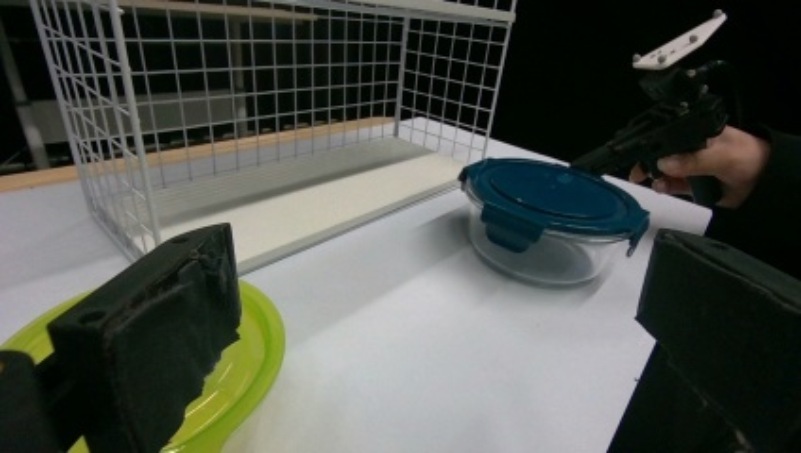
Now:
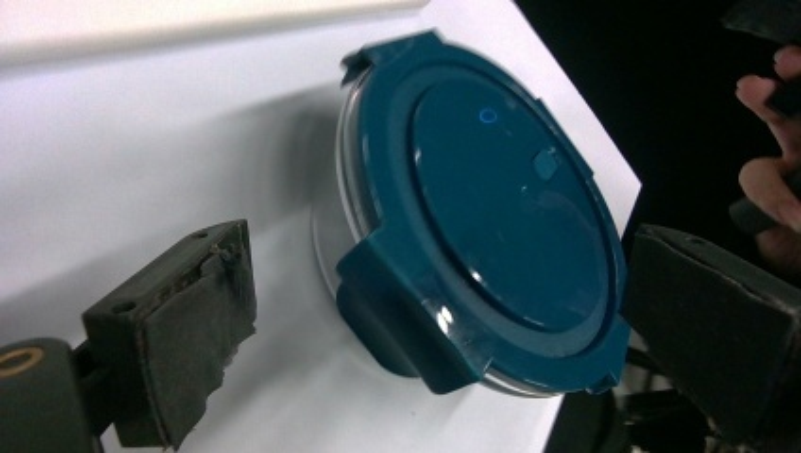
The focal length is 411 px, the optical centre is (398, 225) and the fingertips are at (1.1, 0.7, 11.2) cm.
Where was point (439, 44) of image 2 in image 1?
[494, 160]
